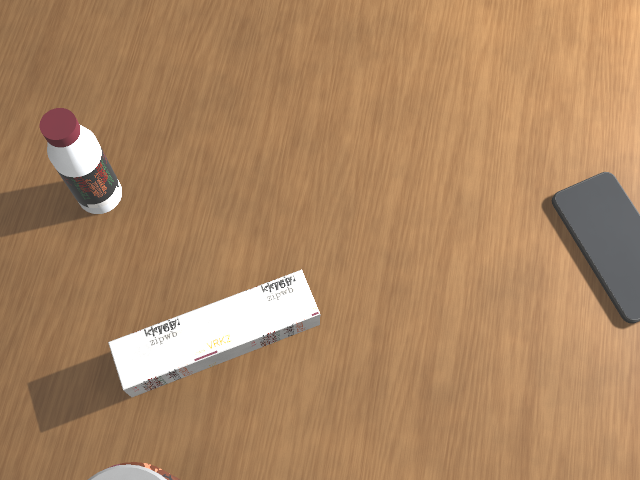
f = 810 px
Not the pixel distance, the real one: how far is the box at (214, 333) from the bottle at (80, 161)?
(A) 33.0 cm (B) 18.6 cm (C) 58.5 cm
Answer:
B
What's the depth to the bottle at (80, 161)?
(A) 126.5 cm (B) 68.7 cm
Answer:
B
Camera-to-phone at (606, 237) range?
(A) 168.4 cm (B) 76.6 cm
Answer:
B
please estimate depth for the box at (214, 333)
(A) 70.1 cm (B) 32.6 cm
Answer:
A
